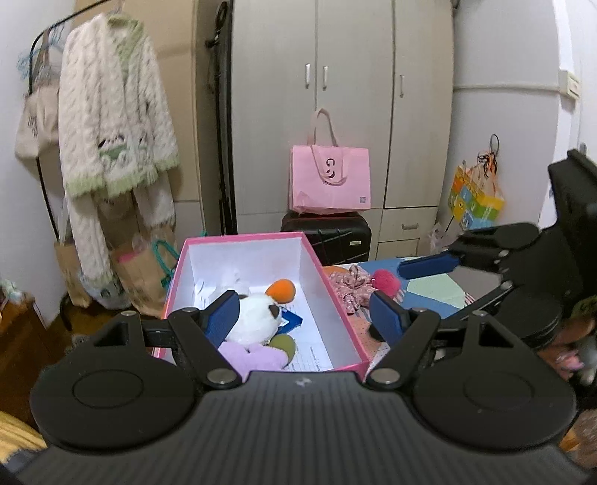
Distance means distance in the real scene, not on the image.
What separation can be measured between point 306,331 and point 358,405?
1.226 ft

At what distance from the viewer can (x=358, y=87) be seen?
3.378ft

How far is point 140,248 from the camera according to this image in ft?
3.329

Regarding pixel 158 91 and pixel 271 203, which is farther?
pixel 271 203

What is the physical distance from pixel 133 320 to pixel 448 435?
3.87 inches

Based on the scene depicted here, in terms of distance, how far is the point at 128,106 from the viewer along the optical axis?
2.501 ft

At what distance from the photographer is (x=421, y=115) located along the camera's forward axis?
3.668 feet

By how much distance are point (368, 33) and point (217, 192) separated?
3.435 ft

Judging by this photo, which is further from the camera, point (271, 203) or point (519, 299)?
point (271, 203)

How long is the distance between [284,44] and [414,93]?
1.978ft

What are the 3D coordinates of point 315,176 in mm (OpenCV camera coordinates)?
(54, -207, 1058)

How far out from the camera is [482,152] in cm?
92.4

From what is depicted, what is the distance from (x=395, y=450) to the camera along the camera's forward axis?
0.035m

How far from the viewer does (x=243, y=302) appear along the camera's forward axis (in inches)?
12.85

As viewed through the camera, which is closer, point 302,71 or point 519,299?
point 519,299

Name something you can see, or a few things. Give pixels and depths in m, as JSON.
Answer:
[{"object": "fluffy cream knitted cardigan", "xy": [112, 122], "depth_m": 0.678}, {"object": "open pink cardboard box", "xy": [245, 261], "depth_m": 0.473}]

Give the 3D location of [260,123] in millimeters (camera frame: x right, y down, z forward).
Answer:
(-161, -420, 1035)

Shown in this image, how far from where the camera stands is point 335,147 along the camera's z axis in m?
1.067
